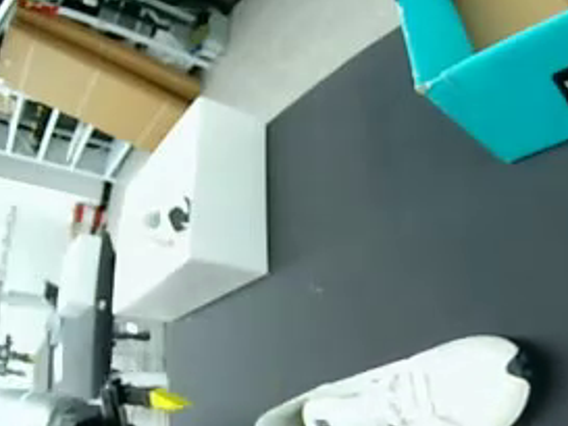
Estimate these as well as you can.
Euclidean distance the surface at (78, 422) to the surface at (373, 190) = 459 millimeters
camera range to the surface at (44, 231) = 4748 millimeters
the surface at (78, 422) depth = 423 millimeters
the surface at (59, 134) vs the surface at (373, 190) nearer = the surface at (373, 190)
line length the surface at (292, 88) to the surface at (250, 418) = 2082 millimeters
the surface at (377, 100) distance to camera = 601 millimeters
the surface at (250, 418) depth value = 637 millimeters
